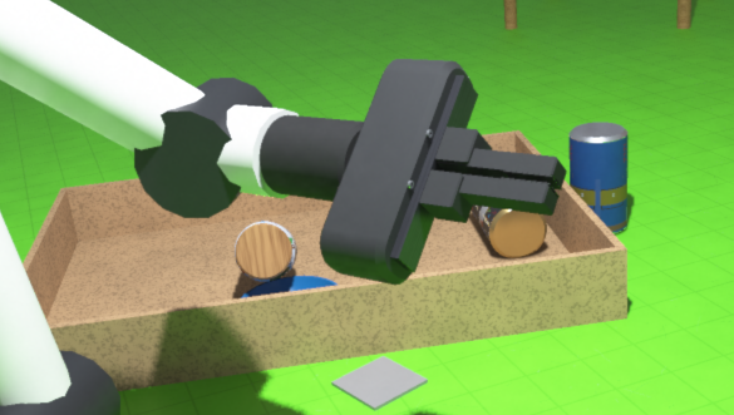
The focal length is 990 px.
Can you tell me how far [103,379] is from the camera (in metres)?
0.72

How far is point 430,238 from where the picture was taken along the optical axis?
118.3cm

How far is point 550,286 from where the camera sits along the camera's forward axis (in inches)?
37.07

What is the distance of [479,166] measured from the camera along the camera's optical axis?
1.876ft

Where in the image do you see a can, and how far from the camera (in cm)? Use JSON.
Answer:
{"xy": [601, 171], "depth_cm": 111.4}

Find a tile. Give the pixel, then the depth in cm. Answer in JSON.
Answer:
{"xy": [379, 383], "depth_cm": 89.2}

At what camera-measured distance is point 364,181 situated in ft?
1.94

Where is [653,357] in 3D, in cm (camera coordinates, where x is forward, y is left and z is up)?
(89.4, -26.0, -13.7)

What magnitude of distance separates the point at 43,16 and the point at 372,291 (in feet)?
1.36

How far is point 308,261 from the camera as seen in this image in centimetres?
115.6

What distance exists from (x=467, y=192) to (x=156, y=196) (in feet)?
0.77

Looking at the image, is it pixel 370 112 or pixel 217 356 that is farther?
pixel 217 356

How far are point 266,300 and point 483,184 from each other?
395 millimetres

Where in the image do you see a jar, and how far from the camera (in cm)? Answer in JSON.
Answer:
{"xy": [265, 251], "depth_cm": 100.5}

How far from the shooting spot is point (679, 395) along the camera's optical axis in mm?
834

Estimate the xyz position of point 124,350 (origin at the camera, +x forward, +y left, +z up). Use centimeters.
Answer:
(91.4, 22.4, -13.3)

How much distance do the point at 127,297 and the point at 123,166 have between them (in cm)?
50.5

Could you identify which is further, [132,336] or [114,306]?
[114,306]

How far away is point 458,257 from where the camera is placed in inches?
44.33

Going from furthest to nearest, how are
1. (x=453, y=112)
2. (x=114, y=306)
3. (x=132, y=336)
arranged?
(x=114, y=306) → (x=132, y=336) → (x=453, y=112)
